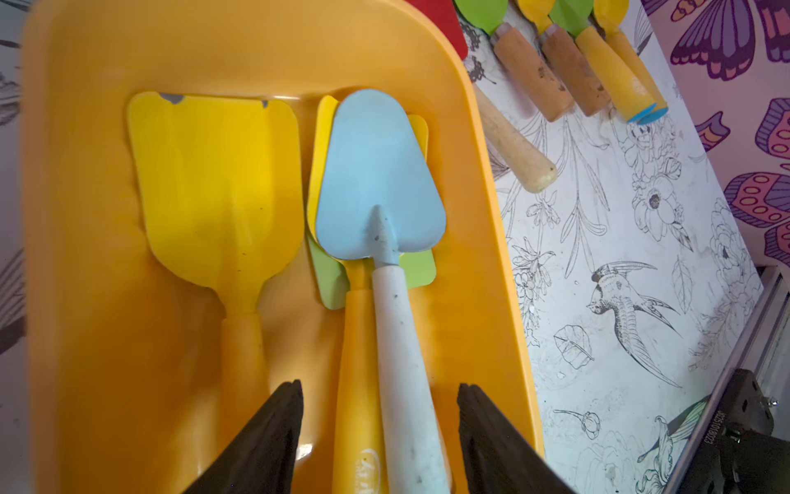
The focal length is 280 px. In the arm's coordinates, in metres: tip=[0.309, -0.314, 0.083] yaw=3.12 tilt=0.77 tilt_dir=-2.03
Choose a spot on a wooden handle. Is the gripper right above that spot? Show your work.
Wooden handle: at (530, 73)
Going straight down, the gripper lands at: (349, 372)
Offset right in the picture ≈ 0.141 m
Offset up in the picture ≈ 0.197 m
Picture right, in the arm's axes = (cos(yaw), sin(yaw)) = (cos(3.12), sin(3.12)) = (-1.000, 0.022)
Picture up, in the arm's axes = (-sin(yaw), cos(yaw)) = (-0.022, -1.000)
Move = offset right * picture right + offset up * picture up = 0.141 * (-1.000, 0.022) + 0.197 * (-0.022, -1.000) = (-0.145, -0.194) m
Target = tip + move = (0.309, -0.314) + (-0.145, -0.194) = (0.164, -0.508) m
Distance to move = sqrt((-0.145)^2 + (-0.194)^2) = 0.242 m
Lined up (within 0.02 m)? 0.242 >= 0.02, so no
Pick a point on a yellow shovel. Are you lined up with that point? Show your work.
Yellow shovel: at (215, 148)
Going straight down, the gripper lands at: (349, 372)
Offset right in the picture ≈ -0.066 m
Offset up in the picture ≈ 0.098 m
Picture right, in the arm's axes = (cos(yaw), sin(yaw)) = (cos(3.12), sin(3.12)) = (-1.000, 0.022)
Picture up, in the arm's axes = (-sin(yaw), cos(yaw)) = (-0.022, -1.000)
Move = offset right * picture right + offset up * picture up = -0.066 * (-1.000, 0.022) + 0.098 * (-0.022, -1.000) = (0.064, -0.099) m
Target = tip + move = (0.309, -0.314) + (0.064, -0.099) = (0.373, -0.413) m
Distance to move = sqrt(0.064^2 + (-0.099)^2) = 0.118 m
Lined up (within 0.02 m)? 0.118 >= 0.02, so no
